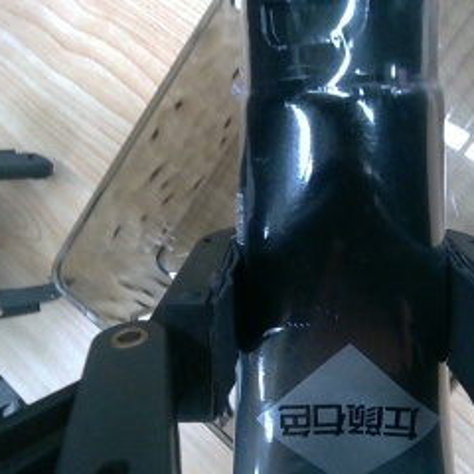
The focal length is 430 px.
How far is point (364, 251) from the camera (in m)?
0.08
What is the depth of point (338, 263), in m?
0.08
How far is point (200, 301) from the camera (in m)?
0.07
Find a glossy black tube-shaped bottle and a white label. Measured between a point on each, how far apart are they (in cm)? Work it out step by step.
Glossy black tube-shaped bottle: at (340, 303), depth ~ 8.1 cm
White label: at (346, 419), depth ~ 8.1 cm
Gap in the image plane ~ 2.2 cm
Depth gap = 8.1 - 8.1 = 0.0 cm
Distance = sqrt(gap in the image plane**2 + depth gap**2) = sqrt(2.2**2 + 0.0**2) = 2.2 cm
